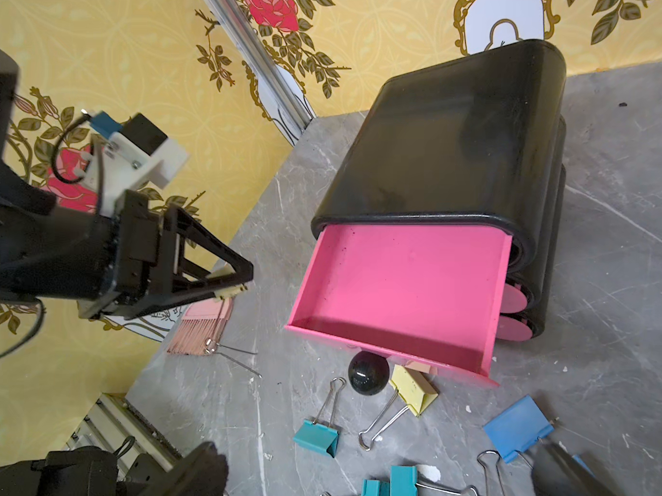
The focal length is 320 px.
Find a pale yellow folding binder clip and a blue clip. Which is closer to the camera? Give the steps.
Pale yellow folding binder clip: pixel (412, 386), depth ≈ 34.2 cm
Blue clip: pixel (521, 426), depth ≈ 28.5 cm
Comparison: 28.5 < 34.2
Answer: blue clip
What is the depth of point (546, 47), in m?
0.28
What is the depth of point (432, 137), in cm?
27.3
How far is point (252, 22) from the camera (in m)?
0.72
